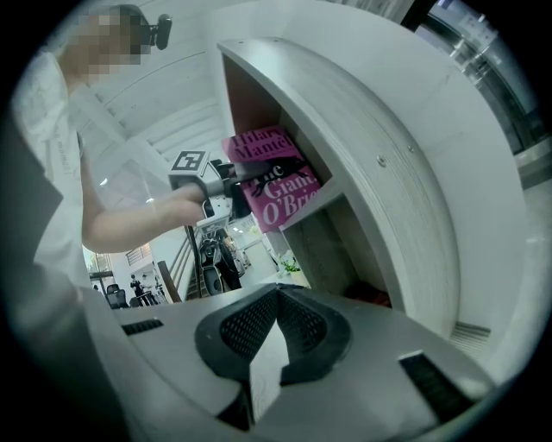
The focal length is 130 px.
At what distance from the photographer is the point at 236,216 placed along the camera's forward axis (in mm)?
265

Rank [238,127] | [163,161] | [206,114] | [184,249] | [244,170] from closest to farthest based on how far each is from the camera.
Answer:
[244,170]
[238,127]
[206,114]
[163,161]
[184,249]

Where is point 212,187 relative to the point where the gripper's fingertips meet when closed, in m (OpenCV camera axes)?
(-0.097, -0.102, 0.090)

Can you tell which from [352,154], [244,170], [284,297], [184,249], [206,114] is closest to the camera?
[352,154]

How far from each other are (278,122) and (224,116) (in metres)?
1.466

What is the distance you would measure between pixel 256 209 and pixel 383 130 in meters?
0.223

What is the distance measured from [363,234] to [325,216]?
11.2 centimetres

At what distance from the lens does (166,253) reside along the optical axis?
2.915m

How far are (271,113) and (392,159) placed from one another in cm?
33.1

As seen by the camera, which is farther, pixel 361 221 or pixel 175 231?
pixel 175 231

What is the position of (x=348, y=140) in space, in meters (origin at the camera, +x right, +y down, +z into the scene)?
(0.045, -0.049, 0.069)

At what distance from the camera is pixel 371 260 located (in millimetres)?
245

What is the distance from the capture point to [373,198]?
2.46 inches

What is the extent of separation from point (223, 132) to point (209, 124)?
27.5 cm

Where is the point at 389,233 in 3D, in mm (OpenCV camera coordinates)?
(63, 9, 59)

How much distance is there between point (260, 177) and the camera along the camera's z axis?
26.7cm

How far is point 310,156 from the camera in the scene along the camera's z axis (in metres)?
0.284

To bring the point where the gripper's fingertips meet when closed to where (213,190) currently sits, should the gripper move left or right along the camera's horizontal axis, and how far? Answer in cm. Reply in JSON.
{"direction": "left", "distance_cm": 9.6}

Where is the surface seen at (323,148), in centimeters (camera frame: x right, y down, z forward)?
(2.9, -4.2, 7.2)

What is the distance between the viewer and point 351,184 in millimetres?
65

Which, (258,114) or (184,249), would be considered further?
(184,249)

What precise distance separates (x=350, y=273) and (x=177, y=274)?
156.29 inches

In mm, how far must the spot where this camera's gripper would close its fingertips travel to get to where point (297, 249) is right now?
212

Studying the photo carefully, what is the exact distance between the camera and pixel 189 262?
3644 mm

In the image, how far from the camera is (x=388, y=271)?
0.198 feet

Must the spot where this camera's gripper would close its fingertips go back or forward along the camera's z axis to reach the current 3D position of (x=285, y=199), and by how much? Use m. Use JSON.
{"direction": "forward", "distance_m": 0.157}

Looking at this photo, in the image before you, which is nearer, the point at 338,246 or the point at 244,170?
the point at 244,170
